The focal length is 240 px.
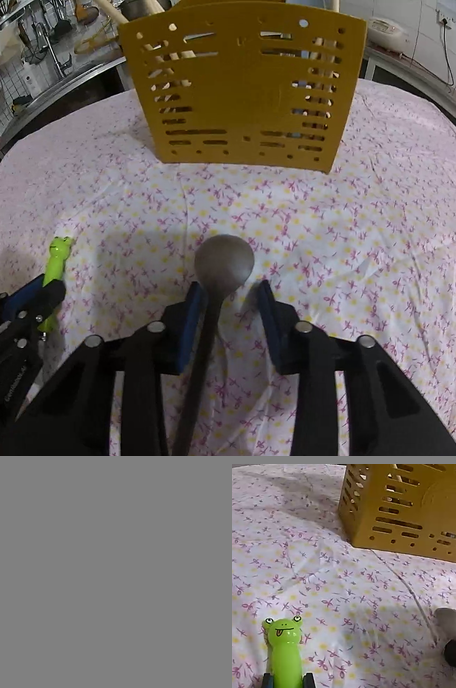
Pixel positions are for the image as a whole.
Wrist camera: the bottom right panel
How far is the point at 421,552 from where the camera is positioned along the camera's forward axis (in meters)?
0.243

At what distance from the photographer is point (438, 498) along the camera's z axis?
20.0cm

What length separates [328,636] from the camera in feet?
0.478

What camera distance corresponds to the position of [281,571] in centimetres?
17.4

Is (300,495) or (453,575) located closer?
(453,575)

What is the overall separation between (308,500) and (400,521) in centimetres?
11.0

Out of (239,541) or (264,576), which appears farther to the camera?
(239,541)

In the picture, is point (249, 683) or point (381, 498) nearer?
point (249, 683)

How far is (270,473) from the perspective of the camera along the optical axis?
1.009 ft

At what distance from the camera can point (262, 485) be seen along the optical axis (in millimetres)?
274

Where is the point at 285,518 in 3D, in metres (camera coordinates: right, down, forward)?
(-0.055, -0.058, 0.226)

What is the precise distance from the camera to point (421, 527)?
0.726 ft

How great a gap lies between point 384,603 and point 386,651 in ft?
0.133

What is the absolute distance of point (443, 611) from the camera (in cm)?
19.3

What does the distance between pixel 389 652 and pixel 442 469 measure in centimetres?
15.7

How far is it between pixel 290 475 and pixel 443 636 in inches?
10.84

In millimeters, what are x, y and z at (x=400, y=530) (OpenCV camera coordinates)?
(55, -44, 220)
